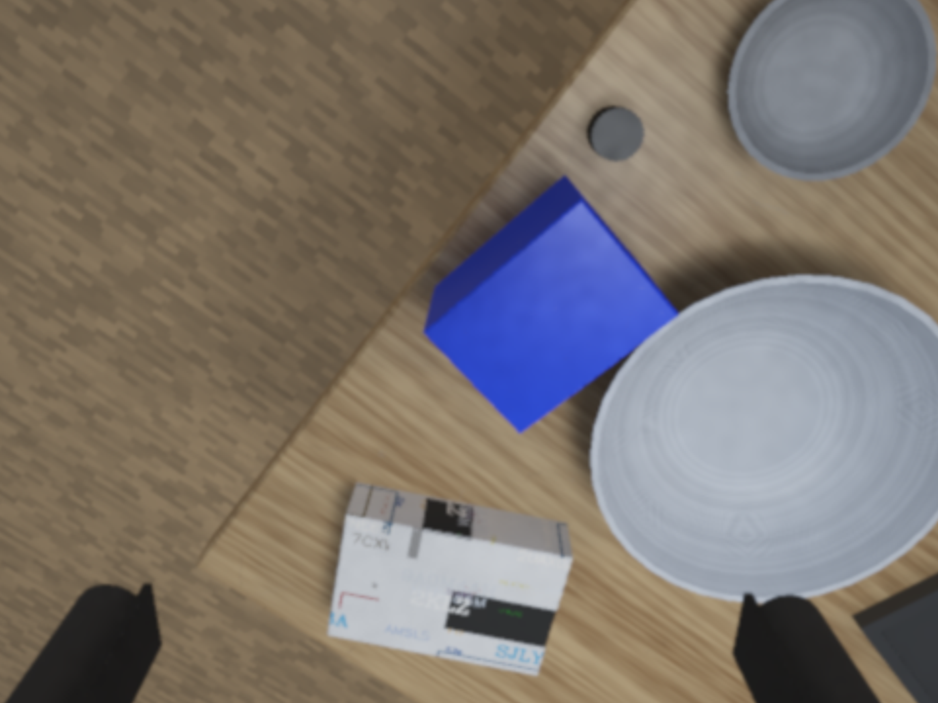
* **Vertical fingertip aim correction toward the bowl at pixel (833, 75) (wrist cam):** Up.
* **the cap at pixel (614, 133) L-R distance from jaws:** Right by 0.069 meters.
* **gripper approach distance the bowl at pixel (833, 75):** 0.224 meters.
